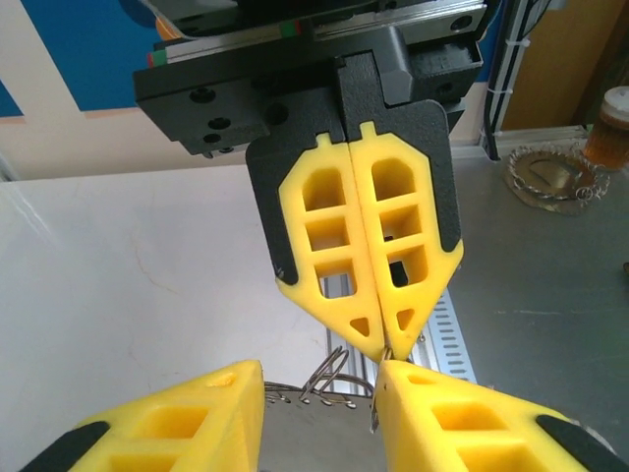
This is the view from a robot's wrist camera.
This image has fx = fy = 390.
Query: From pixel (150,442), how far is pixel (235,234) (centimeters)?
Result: It comes to 60.4 centimeters.
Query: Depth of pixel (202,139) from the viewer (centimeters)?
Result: Somewhere near 12.2 centimeters.
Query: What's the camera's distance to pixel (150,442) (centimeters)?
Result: Looks like 6.0 centimeters.
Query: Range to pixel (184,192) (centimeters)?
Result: It's 74.3 centimeters away.
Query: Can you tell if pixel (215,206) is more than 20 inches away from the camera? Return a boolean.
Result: true
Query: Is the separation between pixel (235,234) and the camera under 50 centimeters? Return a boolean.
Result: false
